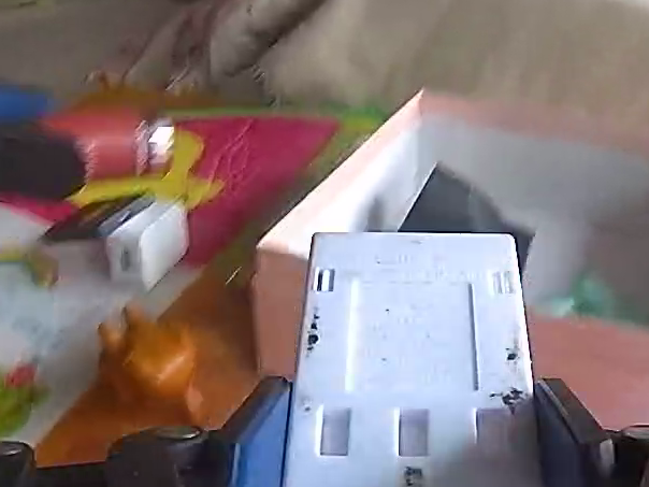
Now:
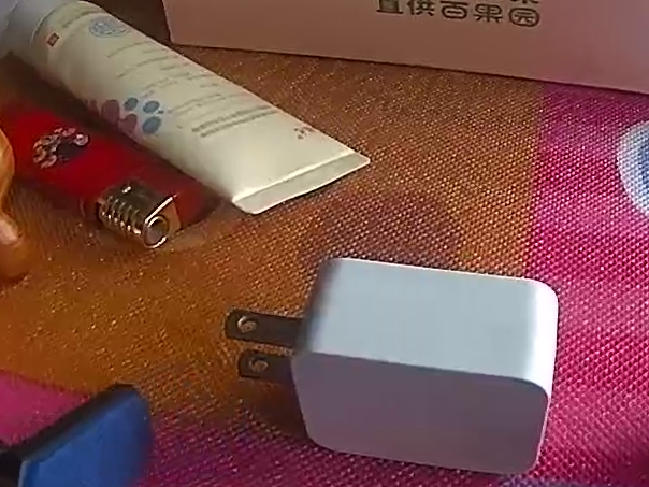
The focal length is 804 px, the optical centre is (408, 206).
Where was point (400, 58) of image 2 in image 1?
hidden
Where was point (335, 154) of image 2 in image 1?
out of view
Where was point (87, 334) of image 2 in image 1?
out of view
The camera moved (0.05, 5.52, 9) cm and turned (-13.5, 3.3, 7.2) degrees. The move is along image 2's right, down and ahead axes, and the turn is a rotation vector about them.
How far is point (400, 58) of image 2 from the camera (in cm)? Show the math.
Match in image 1: hidden, so can't triangulate
Depth by eye ≈ 24.3 cm
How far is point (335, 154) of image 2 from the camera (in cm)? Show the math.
Match in image 1: out of view, so can't triangulate
Depth by eye ≈ 20.7 cm
